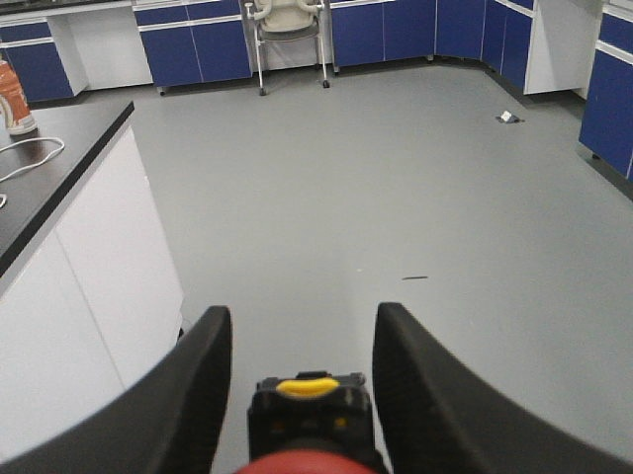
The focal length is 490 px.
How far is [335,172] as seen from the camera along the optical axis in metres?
2.475

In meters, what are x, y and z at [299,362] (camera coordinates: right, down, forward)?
(-0.017, 0.436, 1.449)

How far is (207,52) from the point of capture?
3.772 metres

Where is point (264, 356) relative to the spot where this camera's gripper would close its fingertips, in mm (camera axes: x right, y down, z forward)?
(-122, 398, 1363)

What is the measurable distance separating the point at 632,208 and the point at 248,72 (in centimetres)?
281.8

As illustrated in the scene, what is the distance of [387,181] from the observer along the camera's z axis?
2334 millimetres

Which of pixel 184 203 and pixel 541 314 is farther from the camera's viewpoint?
pixel 184 203

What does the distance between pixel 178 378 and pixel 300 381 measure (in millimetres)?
43

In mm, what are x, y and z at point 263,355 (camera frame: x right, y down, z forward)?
(-125, 427, 1488)

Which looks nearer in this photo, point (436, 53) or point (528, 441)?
point (528, 441)

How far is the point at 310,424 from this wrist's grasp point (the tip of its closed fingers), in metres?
0.020

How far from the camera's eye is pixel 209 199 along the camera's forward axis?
2377 mm

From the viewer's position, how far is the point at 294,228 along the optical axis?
6.800 ft

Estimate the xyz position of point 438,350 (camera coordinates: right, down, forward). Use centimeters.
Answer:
(2.6, 2.6, 9.5)

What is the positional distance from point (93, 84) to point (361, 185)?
9.623 ft

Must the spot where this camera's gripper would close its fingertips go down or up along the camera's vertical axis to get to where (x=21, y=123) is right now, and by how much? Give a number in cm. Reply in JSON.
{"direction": "up", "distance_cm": 24.3}

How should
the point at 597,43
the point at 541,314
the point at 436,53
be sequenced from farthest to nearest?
the point at 436,53, the point at 597,43, the point at 541,314

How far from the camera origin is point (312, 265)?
184.7 centimetres

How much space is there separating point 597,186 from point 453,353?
1.180 metres

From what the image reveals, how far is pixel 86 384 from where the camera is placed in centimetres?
95.9

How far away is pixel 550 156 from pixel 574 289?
98.8 cm

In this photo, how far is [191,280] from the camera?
184.5 centimetres

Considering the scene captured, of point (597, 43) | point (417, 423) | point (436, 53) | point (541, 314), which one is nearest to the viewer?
point (417, 423)

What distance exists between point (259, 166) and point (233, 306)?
1106mm

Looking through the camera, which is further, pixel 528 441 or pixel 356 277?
pixel 356 277

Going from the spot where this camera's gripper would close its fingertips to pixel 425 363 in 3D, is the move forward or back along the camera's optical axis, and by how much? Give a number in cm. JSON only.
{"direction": "back", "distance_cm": 3.1}

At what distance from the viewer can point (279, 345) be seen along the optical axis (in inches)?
59.73
